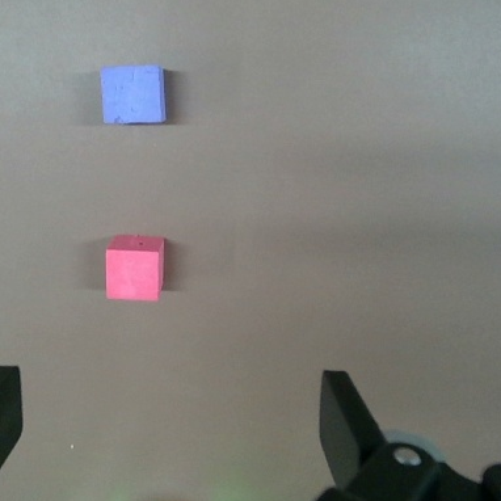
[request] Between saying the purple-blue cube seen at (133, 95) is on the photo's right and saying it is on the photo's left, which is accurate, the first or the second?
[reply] the second
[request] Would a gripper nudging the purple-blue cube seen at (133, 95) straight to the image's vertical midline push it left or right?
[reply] right
